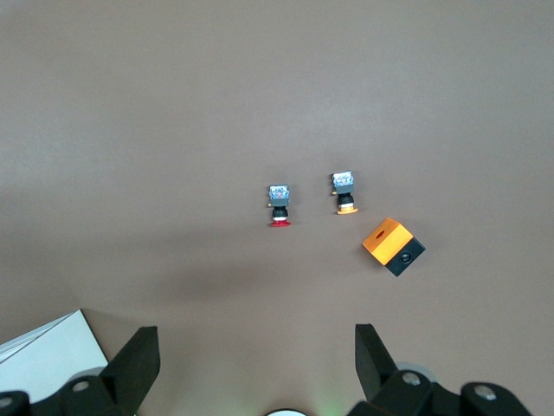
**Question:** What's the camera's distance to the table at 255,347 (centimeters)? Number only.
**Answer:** 68.6

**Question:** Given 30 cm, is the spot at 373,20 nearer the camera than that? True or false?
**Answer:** False.

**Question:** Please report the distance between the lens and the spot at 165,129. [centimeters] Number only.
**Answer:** 62.9

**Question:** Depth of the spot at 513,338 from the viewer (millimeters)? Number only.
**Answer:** 667

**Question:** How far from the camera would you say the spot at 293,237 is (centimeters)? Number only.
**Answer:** 65.1

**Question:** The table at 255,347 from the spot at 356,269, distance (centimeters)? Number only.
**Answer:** 25.9

